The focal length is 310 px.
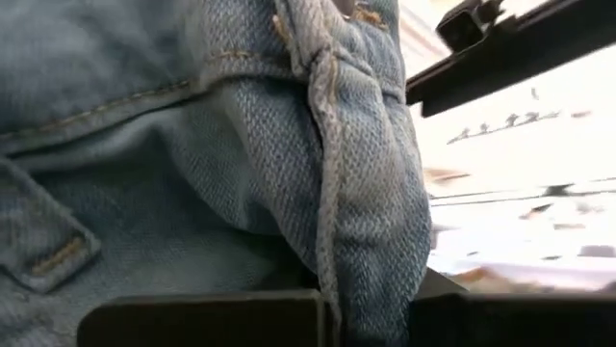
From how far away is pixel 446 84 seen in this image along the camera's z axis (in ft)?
1.192

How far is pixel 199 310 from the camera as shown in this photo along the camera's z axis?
0.035 m

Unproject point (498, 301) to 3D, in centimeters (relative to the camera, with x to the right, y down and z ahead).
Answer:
(2.1, 1.4, 3.5)

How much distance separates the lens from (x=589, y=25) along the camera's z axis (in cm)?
25.5

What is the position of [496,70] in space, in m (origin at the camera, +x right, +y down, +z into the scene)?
(0.190, -0.108, 0.317)

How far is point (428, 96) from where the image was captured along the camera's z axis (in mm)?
388

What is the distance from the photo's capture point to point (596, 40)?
0.834 feet

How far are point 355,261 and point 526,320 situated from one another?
33 millimetres

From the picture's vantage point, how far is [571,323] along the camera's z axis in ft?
0.116

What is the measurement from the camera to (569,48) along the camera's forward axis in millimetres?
269

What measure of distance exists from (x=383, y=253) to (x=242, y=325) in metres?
0.040

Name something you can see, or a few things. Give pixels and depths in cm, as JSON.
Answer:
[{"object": "waistband", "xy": [332, 275], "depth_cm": 6.4}]

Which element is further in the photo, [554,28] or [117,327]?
[554,28]

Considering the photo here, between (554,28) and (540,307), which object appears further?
(554,28)

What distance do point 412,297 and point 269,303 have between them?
0.102 feet

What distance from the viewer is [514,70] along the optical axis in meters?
0.305
